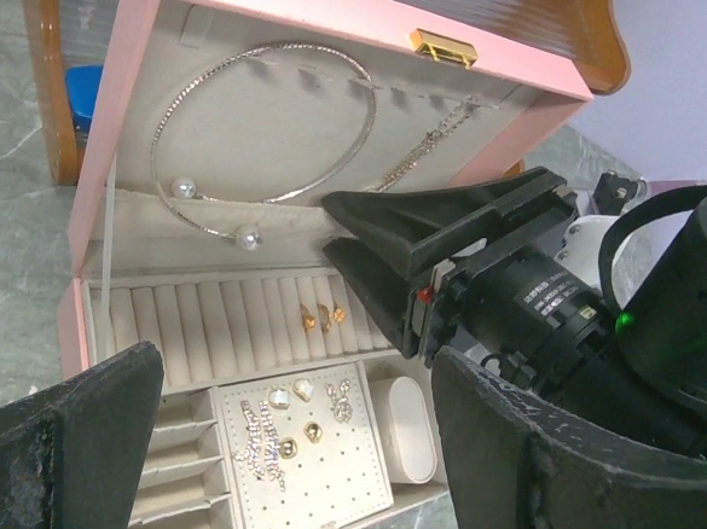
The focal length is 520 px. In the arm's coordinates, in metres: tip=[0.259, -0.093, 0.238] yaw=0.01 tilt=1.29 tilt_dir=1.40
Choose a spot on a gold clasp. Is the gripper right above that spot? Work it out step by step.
Gold clasp: pixel (433, 45)
Where the gripper would land: (108, 421)
Gap right in the image ≈ 0.043 m
Gap up in the image ≈ 0.121 m
Image right, in the arm's axes = (cos(yaw), sin(yaw)) = (cos(0.01), sin(0.01)) = (1.000, 0.010)
Image up, in the arm's axes = (-sin(yaw), cos(yaw)) = (-0.010, 1.000)
Move = gap right × image right + gap up × image up = 0.043 × (1.000, 0.010) + 0.121 × (-0.010, 1.000) = (0.042, 0.121) m
Goal = tip + move = (0.259, -0.093) + (0.042, 0.121) = (0.301, 0.028) m
Distance to move = √(0.042² + 0.121²) = 0.128 m
Lined up (within 0.02 m)? 0.128 ≥ 0.02, so no
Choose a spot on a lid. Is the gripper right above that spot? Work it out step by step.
Lid: pixel (266, 123)
Where the gripper would land: (108, 421)
Gap right in the image ≈ 0.012 m
Gap up in the image ≈ 0.118 m
Image right, in the arm's axes = (cos(yaw), sin(yaw)) = (cos(0.01), sin(0.01)) = (1.000, 0.010)
Image up, in the arm's axes = (-sin(yaw), cos(yaw)) = (-0.010, 1.000)
Move = gap right × image right + gap up × image up = 0.012 × (1.000, 0.010) + 0.118 × (-0.010, 1.000) = (0.011, 0.118) m
Goal = tip + move = (0.259, -0.093) + (0.011, 0.118) = (0.270, 0.025) m
Distance to move = √(0.011² + 0.118²) = 0.119 m
Lined up (within 0.02 m)? 0.119 ≥ 0.02, so no
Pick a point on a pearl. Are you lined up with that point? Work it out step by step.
Pearl: pixel (248, 234)
Where the gripper would land: (108, 421)
Gap right in the image ≈ 0.036 m
Gap up in the image ≈ 0.095 m
Image right, in the arm's axes = (cos(yaw), sin(yaw)) = (cos(0.01), sin(0.01)) = (1.000, 0.010)
Image up, in the arm's axes = (-sin(yaw), cos(yaw)) = (-0.010, 1.000)
Move = gap right × image right + gap up × image up = 0.036 × (1.000, 0.010) + 0.095 × (-0.010, 1.000) = (0.035, 0.095) m
Goal = tip + move = (0.259, -0.093) + (0.035, 0.095) = (0.294, 0.002) m
Distance to move = √(0.035² + 0.095²) = 0.101 m
Lined up (within 0.02 m)? 0.101 ≥ 0.02, so no
